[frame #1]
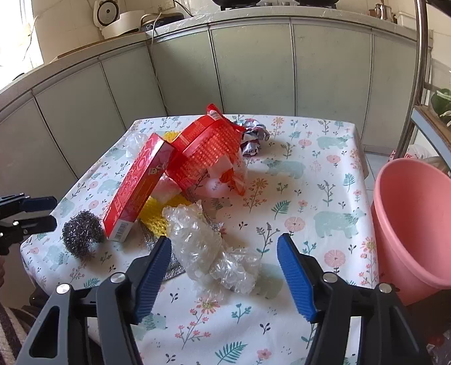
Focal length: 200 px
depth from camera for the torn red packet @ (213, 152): 8.6 inches.
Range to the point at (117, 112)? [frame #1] 32.5 inches.
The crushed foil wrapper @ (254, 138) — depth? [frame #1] 11.7 inches.
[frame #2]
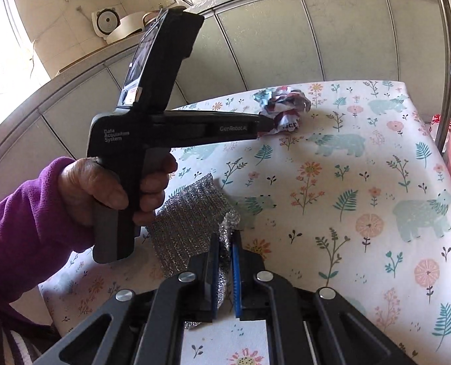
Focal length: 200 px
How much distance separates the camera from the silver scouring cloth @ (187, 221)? 7.2 inches.
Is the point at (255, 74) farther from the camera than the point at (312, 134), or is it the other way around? The point at (255, 74).
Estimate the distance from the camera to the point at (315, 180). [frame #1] 10.1 inches.
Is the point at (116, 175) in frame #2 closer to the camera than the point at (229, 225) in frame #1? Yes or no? Yes.
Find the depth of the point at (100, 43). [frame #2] 40.6 inches.
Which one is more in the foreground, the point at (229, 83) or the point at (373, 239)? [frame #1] The point at (373, 239).
